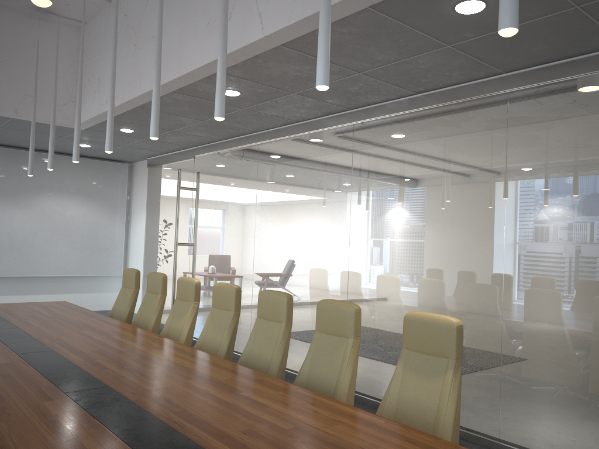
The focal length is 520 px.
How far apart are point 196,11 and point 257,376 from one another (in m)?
3.57

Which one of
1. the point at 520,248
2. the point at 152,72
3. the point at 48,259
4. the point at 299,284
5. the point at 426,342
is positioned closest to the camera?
the point at 426,342

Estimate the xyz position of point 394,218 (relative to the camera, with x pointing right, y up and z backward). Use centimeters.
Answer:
(107, 6, -583)

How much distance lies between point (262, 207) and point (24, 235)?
5.43 m

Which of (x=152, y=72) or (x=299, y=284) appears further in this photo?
(x=299, y=284)

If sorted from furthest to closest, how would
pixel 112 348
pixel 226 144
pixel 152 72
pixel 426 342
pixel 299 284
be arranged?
pixel 226 144 > pixel 299 284 > pixel 152 72 > pixel 112 348 > pixel 426 342

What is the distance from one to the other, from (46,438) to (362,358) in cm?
421

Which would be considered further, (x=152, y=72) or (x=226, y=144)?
(x=226, y=144)

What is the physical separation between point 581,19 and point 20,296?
1045 centimetres

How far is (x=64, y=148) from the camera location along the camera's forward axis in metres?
10.1

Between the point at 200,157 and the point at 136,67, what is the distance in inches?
125

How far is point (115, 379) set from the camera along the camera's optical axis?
11.2 feet

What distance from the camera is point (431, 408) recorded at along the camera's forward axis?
3225 mm

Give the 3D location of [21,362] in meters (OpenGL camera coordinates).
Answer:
(-2.00, -0.99, -3.73)

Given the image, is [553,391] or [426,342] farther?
[553,391]

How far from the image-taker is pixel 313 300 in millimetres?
6791

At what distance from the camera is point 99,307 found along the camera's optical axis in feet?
37.1

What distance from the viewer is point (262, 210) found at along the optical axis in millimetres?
7762

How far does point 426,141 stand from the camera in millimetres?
5551

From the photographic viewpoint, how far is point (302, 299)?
696 cm

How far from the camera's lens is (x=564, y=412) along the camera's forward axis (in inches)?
171

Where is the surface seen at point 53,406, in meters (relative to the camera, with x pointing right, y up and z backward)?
(-1.34, -0.99, -2.82)

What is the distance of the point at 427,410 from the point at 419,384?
6.6 inches
